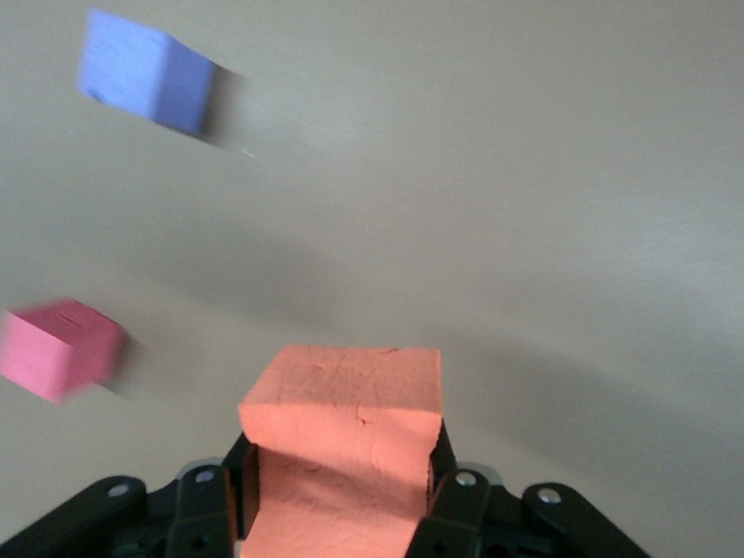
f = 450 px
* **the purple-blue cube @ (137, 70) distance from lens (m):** 0.313
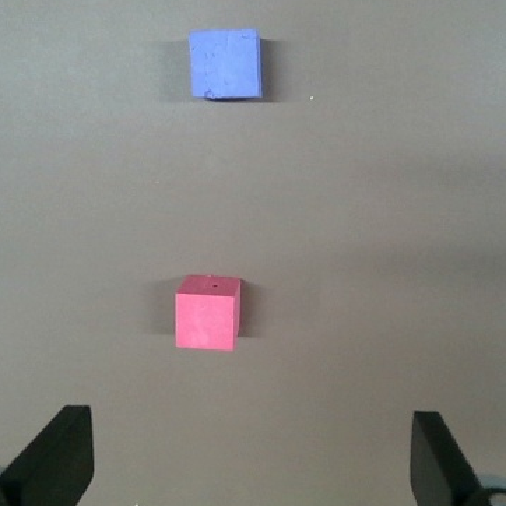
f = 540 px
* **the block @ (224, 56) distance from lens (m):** 0.490
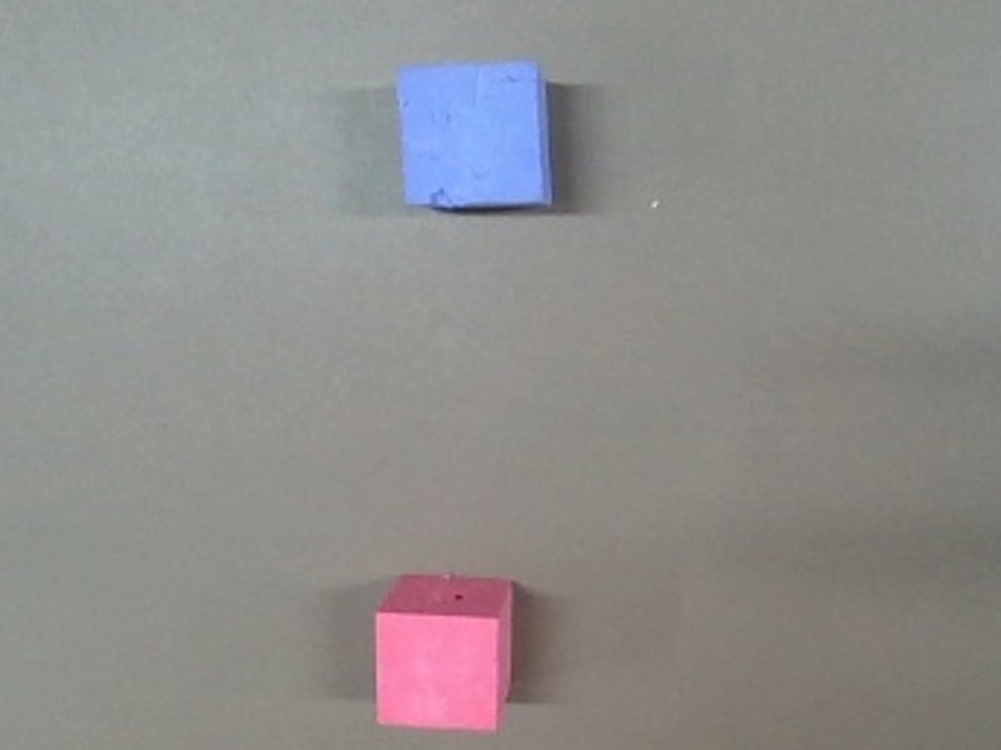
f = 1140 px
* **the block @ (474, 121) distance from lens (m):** 0.493
